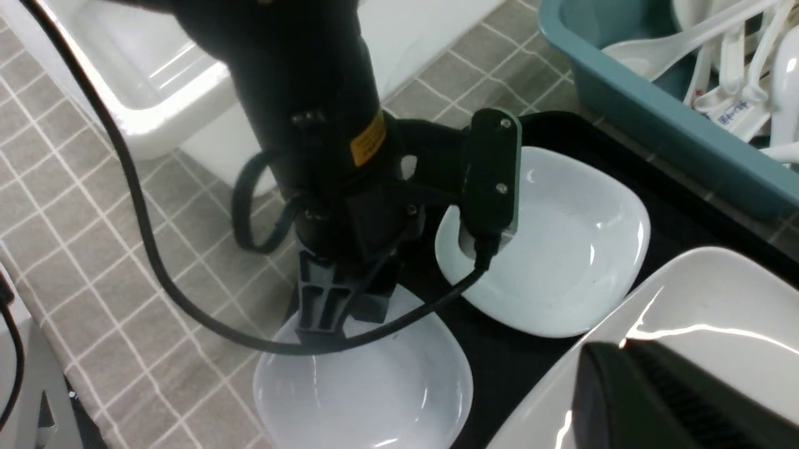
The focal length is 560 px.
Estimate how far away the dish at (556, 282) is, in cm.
38.0
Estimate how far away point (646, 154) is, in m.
0.412
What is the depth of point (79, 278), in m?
0.449
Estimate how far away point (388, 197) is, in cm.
28.6
